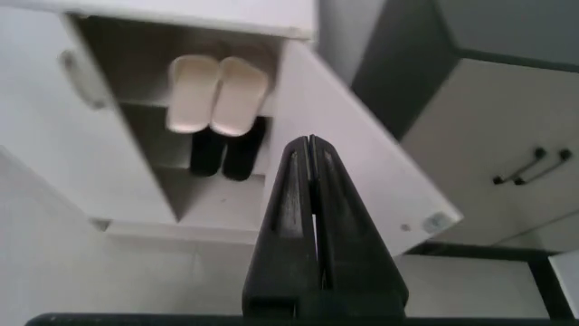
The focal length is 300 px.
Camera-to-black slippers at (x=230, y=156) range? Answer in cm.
Around 77 centimeters.

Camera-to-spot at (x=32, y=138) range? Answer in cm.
Around 58 centimeters.

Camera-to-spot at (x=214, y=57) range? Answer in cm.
Around 60 centimeters.

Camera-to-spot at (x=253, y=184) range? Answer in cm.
Around 102 centimeters.

